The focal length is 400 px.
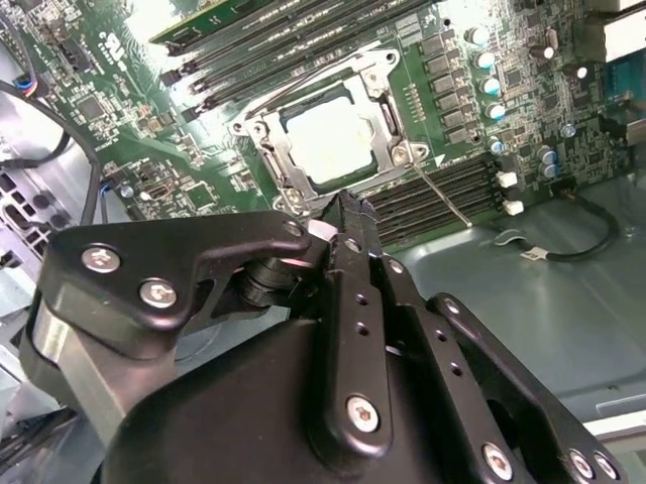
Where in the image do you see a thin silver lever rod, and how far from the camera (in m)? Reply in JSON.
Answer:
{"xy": [445, 199], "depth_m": 0.252}

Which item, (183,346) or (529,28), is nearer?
(529,28)

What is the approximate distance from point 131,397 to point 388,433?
0.133 feet

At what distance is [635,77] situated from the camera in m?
0.203

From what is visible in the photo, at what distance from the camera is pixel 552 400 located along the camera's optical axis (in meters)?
0.092

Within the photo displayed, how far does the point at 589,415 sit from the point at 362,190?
0.527ft

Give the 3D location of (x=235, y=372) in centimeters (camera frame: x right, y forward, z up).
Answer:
(-1.4, 6.7, -2.2)

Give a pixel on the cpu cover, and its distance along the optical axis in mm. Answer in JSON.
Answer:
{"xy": [271, 142], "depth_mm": 233}

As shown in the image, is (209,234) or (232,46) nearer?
(209,234)

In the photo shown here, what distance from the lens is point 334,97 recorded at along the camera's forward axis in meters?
0.218

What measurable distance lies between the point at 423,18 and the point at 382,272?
151 millimetres

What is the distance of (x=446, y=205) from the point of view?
25.4cm

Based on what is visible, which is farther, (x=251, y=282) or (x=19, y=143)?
(x=19, y=143)

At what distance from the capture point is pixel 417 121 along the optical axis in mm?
229

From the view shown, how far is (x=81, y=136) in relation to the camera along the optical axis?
235 millimetres

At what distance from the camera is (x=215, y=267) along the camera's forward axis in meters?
0.089

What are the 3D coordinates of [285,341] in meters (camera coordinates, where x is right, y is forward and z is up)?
(-0.007, 0.079, -0.020)

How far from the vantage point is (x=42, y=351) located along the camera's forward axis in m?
0.073
